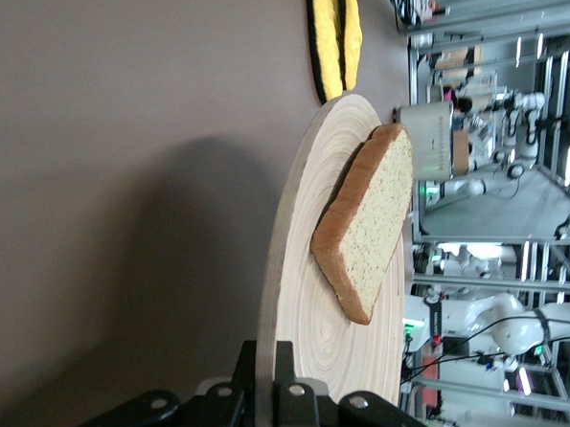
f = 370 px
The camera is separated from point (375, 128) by ten inches.
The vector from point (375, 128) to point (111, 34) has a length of seven inches.
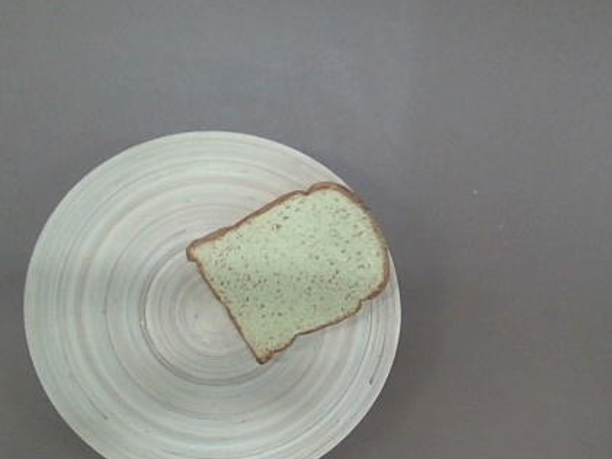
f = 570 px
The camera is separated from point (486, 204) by twenty inches.
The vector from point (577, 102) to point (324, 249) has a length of ten inches.
